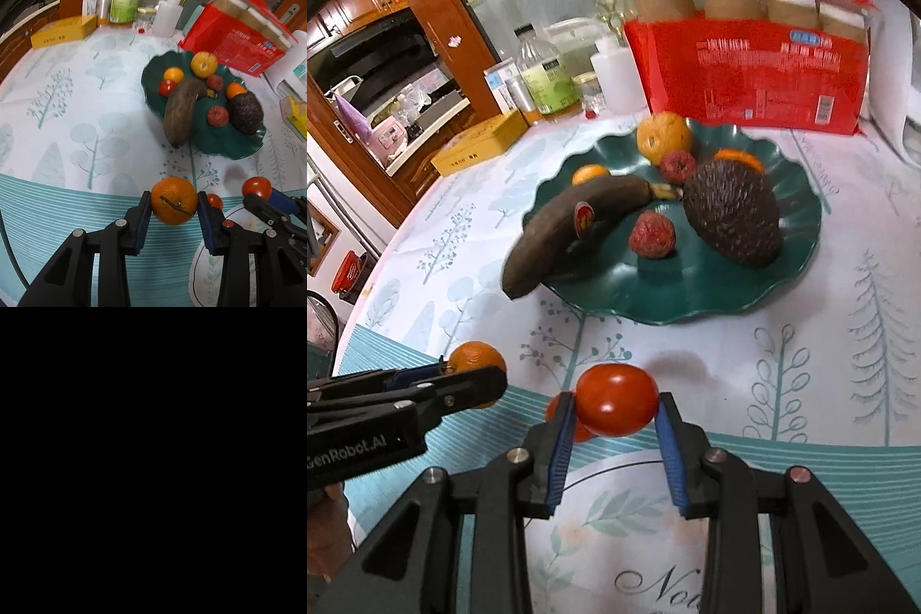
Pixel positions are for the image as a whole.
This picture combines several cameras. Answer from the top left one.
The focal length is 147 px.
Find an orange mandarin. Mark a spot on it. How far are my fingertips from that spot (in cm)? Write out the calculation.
Where the fingertips would meet: pixel (172, 197), depth ~ 13.1 cm
Orange mandarin: pixel (174, 201), depth ~ 10.5 cm
Forward = object depth - fingertip depth = 10.5 - 13.1 = -2.6 cm
Right of the fingertips ~ 0.2 cm
Down from the fingertips ~ -0.4 cm
Distance = sqrt(forward**2 + right**2 + down**2) = sqrt((-2.6)**2 + 0.2**2 + (-0.4)**2) = 2.6 cm
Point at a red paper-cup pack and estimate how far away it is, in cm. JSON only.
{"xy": [235, 42], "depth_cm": 23.4}
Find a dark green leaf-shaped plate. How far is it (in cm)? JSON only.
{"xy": [232, 145], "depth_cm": 21.0}
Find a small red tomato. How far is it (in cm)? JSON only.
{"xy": [215, 200], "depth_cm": 15.8}
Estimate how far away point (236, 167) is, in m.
0.213
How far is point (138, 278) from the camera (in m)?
0.123
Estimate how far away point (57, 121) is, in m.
0.150
